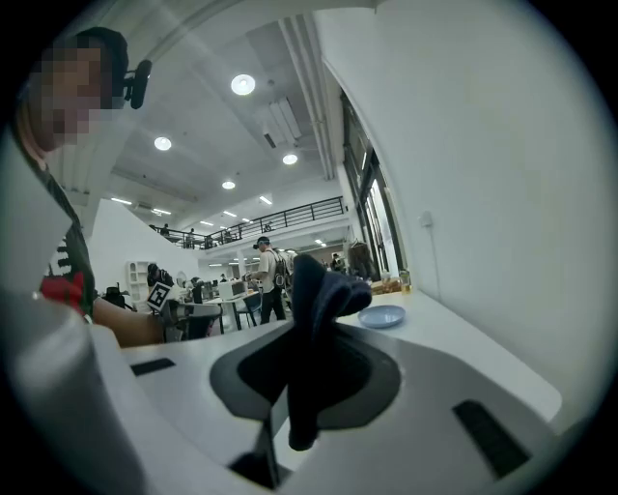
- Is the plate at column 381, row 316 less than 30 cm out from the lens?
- No
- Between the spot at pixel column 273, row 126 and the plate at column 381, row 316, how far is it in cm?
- 506 cm
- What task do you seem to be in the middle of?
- Holding or moving a dark piece of fabric
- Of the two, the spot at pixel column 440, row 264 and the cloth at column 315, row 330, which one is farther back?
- The spot at pixel column 440, row 264
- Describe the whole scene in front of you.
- A dark blue, bunched-up fabric item is at the gripper in the centre, with a blue plate on a white table behind it. A person wearing a cap stands close on the left, and other people are further back. The room is large and white, with a railed upper level, round ceiling lights and windows on the right.
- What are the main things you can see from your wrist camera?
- Dark cloth, plate, white table, people, railing, ceiling lights
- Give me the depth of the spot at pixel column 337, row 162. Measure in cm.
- 491 cm
